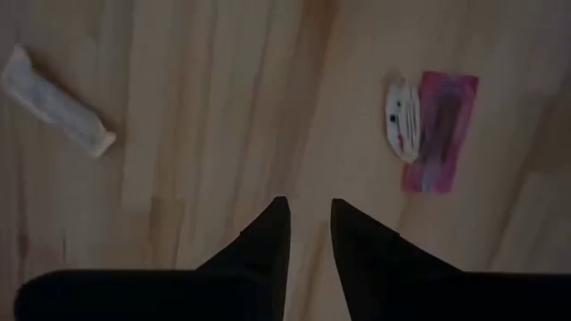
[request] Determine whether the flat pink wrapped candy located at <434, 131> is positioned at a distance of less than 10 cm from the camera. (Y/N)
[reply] N
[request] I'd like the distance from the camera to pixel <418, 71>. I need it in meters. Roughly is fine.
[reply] About 0.25 m from the camera.
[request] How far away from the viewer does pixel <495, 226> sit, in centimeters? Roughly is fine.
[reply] Approximately 31 cm.
